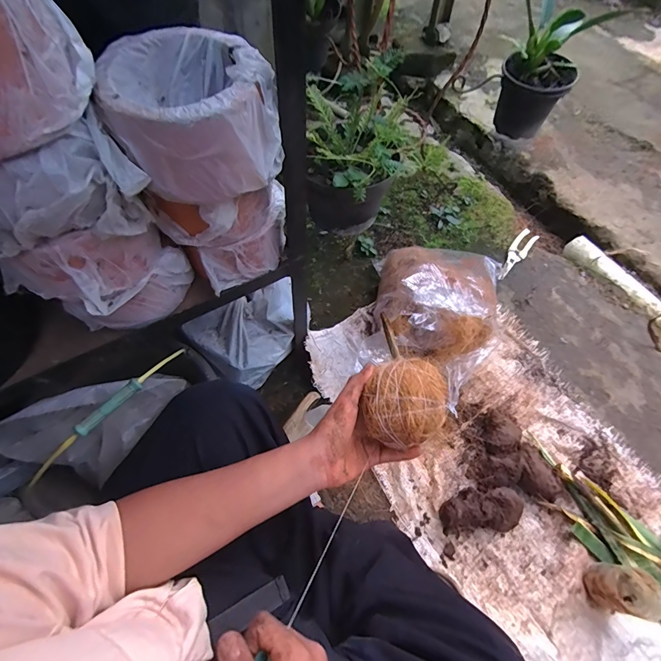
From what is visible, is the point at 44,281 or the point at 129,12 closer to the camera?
the point at 129,12

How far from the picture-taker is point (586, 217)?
3.541 feet

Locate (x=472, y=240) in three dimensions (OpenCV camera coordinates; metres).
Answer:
(0.392, -0.248, 1.007)

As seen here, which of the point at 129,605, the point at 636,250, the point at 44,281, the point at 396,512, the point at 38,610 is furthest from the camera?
the point at 636,250

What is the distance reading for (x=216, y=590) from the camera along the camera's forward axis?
1.231 feet

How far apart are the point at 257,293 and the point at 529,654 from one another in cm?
75.5

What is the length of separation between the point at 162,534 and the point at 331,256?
2.433ft

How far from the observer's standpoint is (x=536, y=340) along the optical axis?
85.2 cm

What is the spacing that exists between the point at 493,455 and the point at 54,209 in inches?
29.90

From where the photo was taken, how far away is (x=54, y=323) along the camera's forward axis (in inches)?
17.47

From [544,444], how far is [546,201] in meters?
0.786

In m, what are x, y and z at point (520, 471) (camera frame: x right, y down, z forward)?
(0.344, 0.256, 0.661)

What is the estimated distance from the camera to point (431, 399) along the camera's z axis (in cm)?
37.6

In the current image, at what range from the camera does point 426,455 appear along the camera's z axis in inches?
28.72

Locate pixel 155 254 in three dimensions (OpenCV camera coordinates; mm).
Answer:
(-202, -88, 420)

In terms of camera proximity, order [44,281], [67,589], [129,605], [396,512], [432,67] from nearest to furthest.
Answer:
1. [67,589]
2. [129,605]
3. [44,281]
4. [396,512]
5. [432,67]

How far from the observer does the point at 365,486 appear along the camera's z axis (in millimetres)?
698

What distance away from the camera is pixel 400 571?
50.7 centimetres

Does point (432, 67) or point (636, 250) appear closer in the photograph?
point (636, 250)

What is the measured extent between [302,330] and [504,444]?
0.456 m

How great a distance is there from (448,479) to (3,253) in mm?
737

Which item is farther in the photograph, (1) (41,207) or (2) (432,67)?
(2) (432,67)

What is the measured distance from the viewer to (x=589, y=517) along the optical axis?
66.1cm
